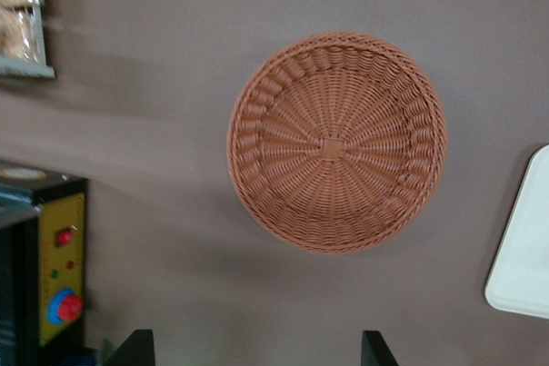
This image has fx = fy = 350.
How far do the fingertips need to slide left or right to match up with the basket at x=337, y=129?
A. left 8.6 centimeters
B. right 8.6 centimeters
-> B
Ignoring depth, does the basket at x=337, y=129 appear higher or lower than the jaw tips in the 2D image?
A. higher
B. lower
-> A
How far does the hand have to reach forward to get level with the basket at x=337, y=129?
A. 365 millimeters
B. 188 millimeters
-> A
